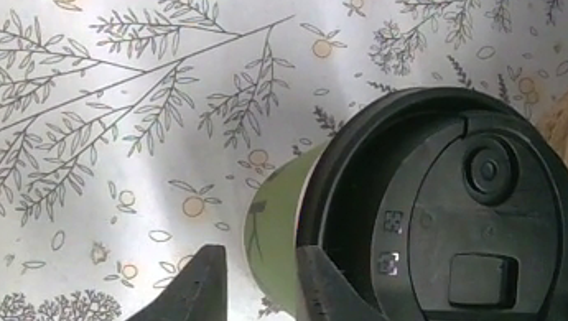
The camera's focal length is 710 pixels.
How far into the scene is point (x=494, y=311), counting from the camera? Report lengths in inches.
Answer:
7.2 in
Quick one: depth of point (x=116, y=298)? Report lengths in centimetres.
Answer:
27.2 cm
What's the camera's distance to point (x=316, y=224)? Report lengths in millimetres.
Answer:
180 mm
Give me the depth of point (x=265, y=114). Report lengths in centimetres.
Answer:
29.8 cm
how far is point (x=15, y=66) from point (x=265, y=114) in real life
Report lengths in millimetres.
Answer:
100 mm
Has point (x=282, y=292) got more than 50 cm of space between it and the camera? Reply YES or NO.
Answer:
NO
